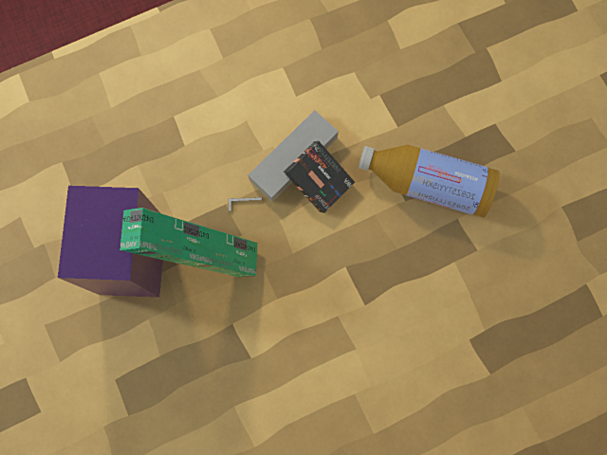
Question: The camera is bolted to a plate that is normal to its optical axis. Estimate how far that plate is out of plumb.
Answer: 77 degrees

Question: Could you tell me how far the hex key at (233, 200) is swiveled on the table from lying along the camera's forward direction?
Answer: 89 degrees

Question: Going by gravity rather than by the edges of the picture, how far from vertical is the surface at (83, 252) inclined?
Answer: 90 degrees

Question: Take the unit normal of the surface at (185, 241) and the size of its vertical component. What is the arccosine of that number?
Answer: 57 degrees

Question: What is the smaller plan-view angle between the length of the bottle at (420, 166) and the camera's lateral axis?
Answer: 17 degrees

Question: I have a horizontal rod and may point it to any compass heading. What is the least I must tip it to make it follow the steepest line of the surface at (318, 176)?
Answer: 25 degrees

